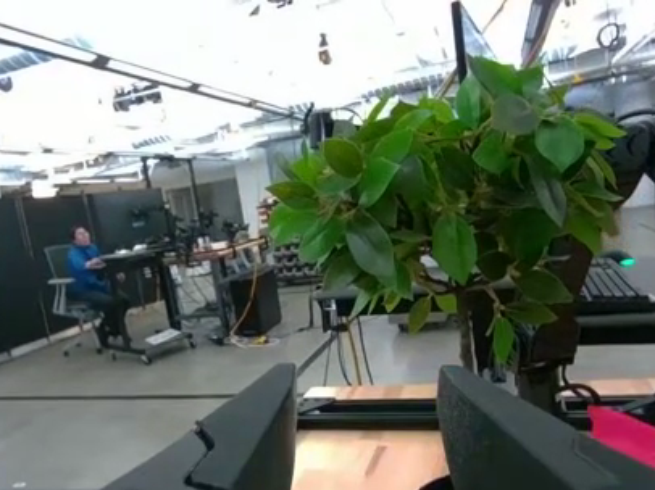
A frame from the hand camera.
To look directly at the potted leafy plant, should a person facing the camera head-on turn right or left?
Left
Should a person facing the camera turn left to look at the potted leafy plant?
Yes
